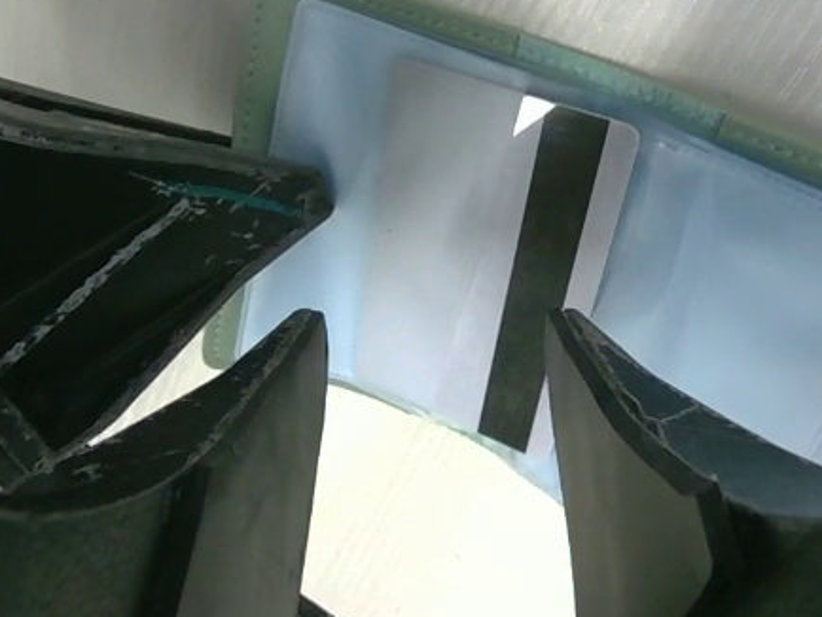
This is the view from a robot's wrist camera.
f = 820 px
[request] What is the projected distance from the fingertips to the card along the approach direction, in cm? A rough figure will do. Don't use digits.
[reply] Three centimetres.
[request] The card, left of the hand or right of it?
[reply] Right.
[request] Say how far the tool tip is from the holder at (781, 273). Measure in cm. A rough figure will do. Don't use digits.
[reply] Seven centimetres.
